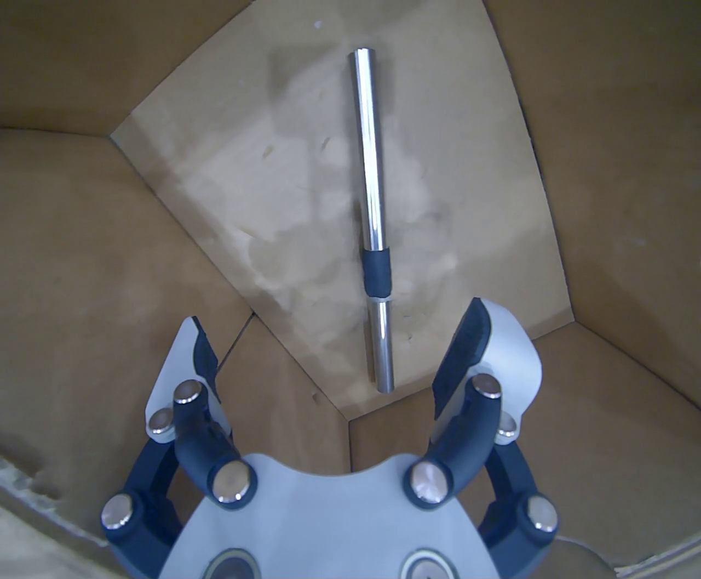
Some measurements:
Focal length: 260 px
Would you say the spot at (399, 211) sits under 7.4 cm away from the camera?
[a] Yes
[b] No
b
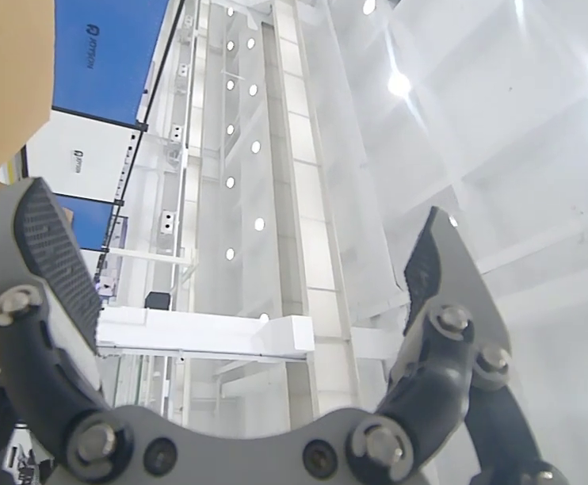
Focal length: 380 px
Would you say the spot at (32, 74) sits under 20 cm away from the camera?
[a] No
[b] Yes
a
